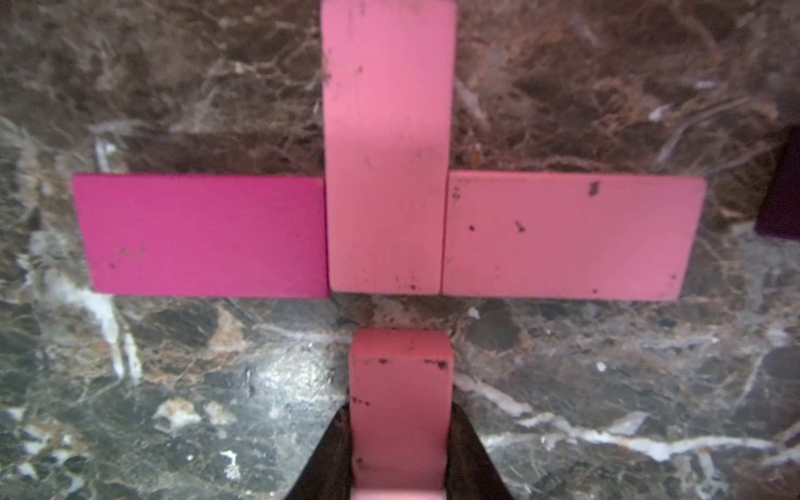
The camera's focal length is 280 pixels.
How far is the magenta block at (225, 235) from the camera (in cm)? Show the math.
Real span ~ 6.0 cm
Opposite edges: (81, 234), (326, 237)
Span in the image = sqrt((326 - 81)**2 + (237 - 234)**2) = 245 px
Depth = focal length * real span / span in the image = 280 * 6.0 / 245 = 6.9 cm
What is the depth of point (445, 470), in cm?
8.4
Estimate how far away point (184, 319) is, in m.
0.090
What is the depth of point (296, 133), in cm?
7.7
